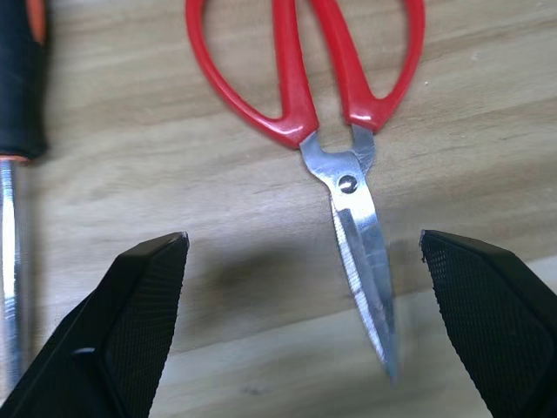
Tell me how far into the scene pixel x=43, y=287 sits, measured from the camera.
114 mm
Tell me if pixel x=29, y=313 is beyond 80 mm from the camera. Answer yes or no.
Yes
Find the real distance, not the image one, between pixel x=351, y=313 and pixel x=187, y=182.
73 mm
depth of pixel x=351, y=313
117 mm
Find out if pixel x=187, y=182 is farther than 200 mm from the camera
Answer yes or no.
No
